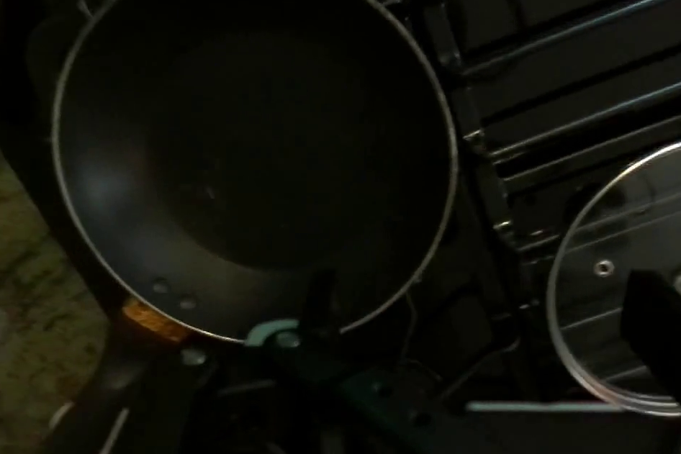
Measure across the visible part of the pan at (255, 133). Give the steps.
Actual span ≈ 20.2 cm
Edges: (54, 158), (456, 158)
Apparent span = 456 − 54 = 402 px
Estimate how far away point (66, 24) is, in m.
0.31
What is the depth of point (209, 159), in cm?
30.6
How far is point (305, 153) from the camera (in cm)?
30.7
